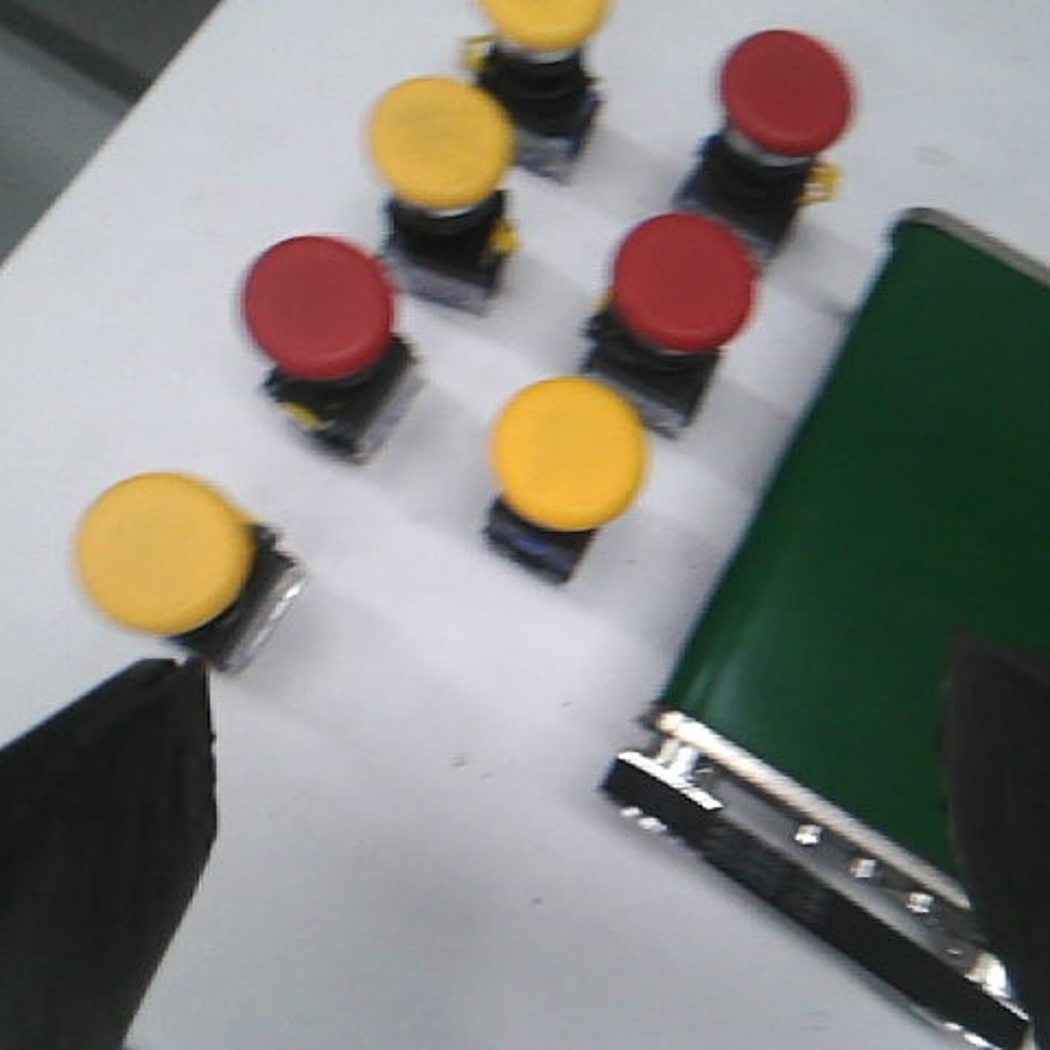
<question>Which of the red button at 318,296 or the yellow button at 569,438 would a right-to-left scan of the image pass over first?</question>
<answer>the yellow button</answer>
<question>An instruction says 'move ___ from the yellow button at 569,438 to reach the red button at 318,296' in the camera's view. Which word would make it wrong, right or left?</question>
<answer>right</answer>
